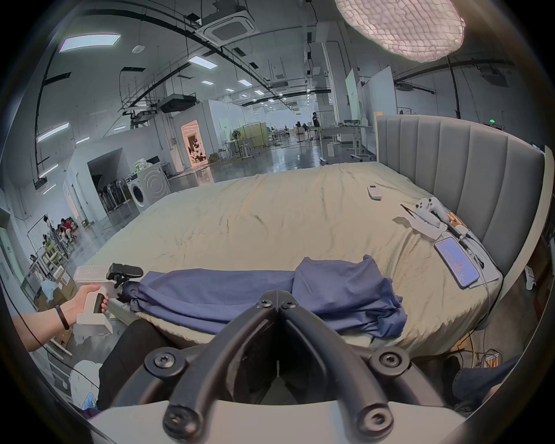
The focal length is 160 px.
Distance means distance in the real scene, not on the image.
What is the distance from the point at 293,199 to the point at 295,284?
0.470 m

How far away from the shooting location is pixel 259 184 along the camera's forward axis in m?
0.982

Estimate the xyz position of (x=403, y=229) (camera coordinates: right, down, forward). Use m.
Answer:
(0.383, 0.022, 0.407)

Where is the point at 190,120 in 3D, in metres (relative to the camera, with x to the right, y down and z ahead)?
(-4.078, -4.732, 5.969)

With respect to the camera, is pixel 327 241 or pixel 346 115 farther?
pixel 346 115

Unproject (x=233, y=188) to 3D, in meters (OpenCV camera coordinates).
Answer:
(-0.282, -0.214, 1.018)

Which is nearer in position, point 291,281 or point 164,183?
point 291,281

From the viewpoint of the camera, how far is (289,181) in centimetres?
95.1

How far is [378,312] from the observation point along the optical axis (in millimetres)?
211

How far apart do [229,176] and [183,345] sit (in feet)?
13.110

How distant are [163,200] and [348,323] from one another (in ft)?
5.346

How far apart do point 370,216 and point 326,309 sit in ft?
1.289

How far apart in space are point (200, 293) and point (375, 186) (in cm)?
79.9

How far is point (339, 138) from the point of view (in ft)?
17.884

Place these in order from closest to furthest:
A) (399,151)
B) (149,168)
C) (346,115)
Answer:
1. (399,151)
2. (149,168)
3. (346,115)

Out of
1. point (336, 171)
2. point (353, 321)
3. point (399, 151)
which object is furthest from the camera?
point (336, 171)

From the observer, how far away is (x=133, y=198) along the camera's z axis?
2.332 metres

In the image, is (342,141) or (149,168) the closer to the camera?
(149,168)

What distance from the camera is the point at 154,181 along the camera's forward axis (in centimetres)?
234.5

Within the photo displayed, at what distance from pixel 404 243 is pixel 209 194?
1.082m

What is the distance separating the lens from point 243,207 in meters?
0.735

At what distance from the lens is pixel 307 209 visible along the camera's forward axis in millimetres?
618

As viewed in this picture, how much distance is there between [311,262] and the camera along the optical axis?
352 millimetres
